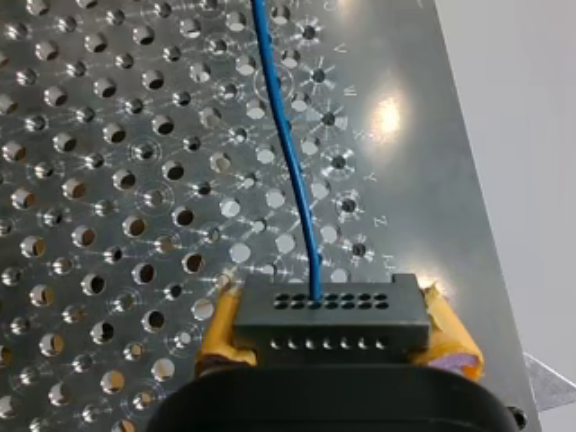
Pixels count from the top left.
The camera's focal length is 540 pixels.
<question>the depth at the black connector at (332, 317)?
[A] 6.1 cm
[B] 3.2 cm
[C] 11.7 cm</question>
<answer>C</answer>
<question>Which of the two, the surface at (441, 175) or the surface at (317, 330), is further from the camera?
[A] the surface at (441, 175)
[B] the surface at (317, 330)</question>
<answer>A</answer>
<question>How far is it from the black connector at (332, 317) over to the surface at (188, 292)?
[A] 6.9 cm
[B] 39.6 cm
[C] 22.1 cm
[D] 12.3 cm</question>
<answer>D</answer>
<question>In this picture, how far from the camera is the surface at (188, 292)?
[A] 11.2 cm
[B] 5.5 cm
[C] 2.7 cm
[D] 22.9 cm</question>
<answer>D</answer>
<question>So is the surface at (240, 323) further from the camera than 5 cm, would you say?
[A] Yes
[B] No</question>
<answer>A</answer>
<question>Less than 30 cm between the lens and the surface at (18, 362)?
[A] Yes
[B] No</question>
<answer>A</answer>
